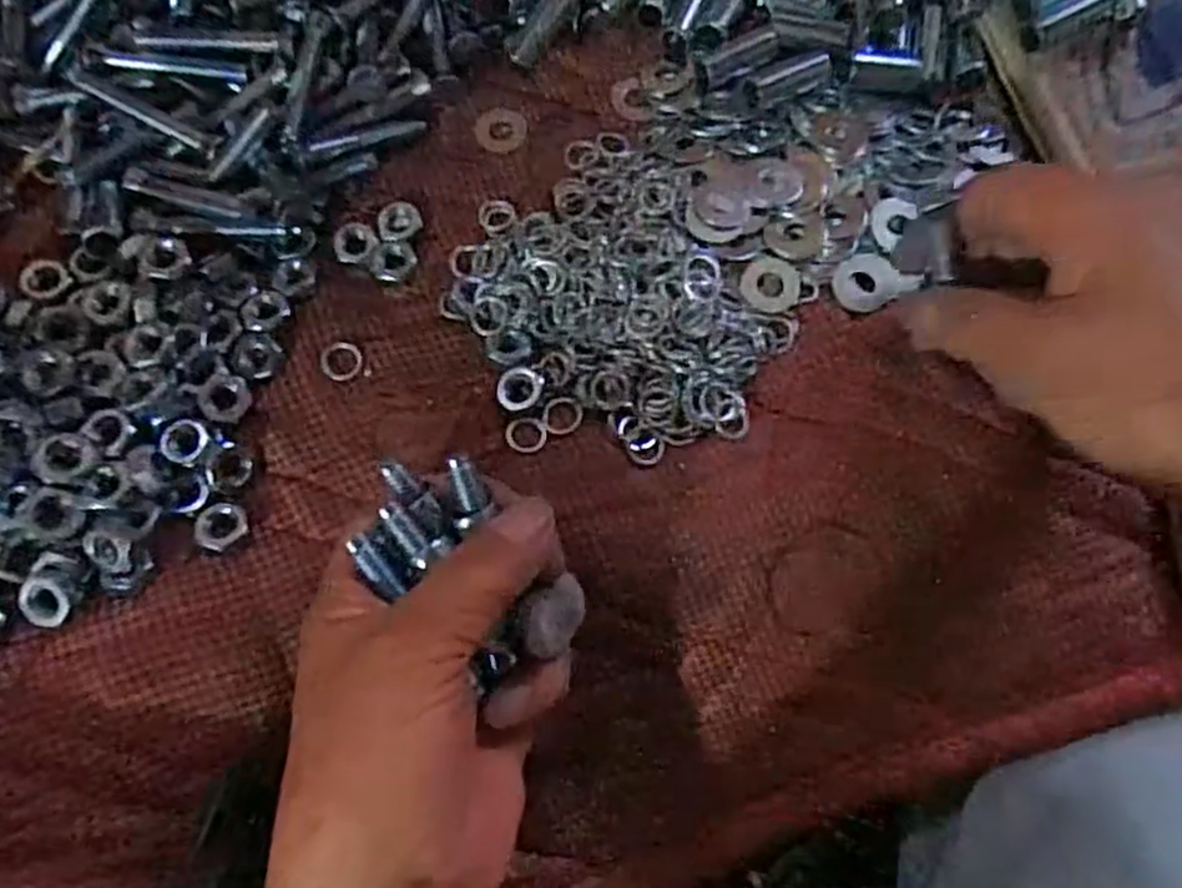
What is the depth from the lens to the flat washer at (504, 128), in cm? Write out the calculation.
Edges: (473, 130), (528, 130)
True size across the line of sight ≈ 2.2 cm
Size in pixels = 528 - 473 = 55 px
Focal length ≈ 830 px
Depth = focal length · true size / size in pixels = 830 · 2.2 / 55 = 33.2 cm
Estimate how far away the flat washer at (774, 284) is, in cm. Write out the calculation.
Edges: (738, 285), (801, 284)
True size across the line of sight ≈ 2.3 cm
Size in pixels = √((801 - 738)² + (285 - 284)²) = 63 px
Depth = focal length · true size / size in pixels = 830 · 2.3 / 63 = 30.3 cm
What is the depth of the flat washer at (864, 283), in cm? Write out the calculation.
Edges: (832, 292), (891, 293)
True size across the line of sight ≈ 2.2 cm
Size in pixels = √((891 - 832)² + (293 - 292)²) = 59 px
Depth = focal length · true size / size in pixels = 830 · 2.2 / 59 = 30.9 cm
